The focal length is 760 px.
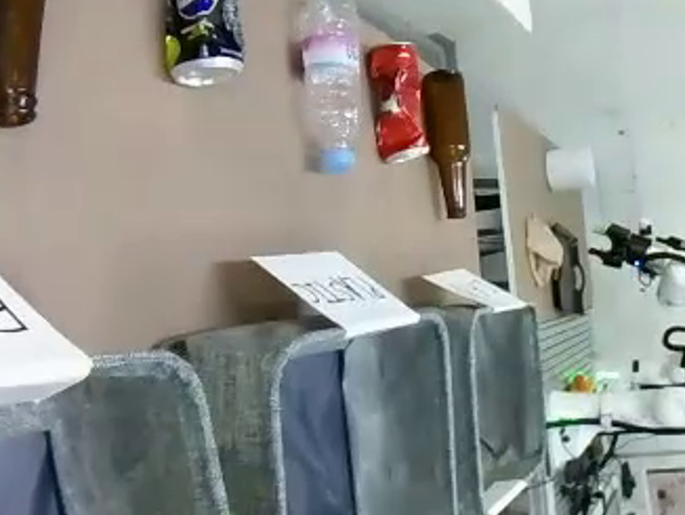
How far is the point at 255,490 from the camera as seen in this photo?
44.0cm

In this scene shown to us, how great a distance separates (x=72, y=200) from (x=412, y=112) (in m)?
0.473

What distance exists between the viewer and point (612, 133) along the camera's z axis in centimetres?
329.2

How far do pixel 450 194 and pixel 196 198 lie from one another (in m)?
0.509

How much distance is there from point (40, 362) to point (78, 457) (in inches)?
4.80

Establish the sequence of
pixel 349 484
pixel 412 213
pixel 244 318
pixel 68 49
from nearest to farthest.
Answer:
pixel 68 49, pixel 244 318, pixel 349 484, pixel 412 213

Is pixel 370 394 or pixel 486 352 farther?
pixel 486 352

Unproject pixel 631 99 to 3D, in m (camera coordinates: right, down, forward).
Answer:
(1.284, -0.741, 3.238)

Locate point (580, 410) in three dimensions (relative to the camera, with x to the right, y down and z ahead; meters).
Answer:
(0.674, 0.428, 2.050)

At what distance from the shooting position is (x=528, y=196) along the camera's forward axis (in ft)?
6.911

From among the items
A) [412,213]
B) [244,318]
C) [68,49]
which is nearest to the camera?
[68,49]

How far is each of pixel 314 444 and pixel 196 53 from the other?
1.114 ft

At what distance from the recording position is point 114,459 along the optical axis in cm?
41.1

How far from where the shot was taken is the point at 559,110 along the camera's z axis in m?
3.409

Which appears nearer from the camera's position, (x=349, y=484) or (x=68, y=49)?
(x=68, y=49)

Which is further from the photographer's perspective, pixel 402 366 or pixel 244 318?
pixel 402 366

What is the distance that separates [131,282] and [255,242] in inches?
5.93

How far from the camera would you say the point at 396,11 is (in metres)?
3.265

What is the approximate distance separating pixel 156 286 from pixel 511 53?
3296 mm

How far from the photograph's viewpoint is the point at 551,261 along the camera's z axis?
7.341 feet

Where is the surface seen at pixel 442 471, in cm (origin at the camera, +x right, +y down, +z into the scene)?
(9.2, 20.0, 68.7)

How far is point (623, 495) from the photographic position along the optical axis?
2.634 m

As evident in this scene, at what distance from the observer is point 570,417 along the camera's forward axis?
6.551 feet
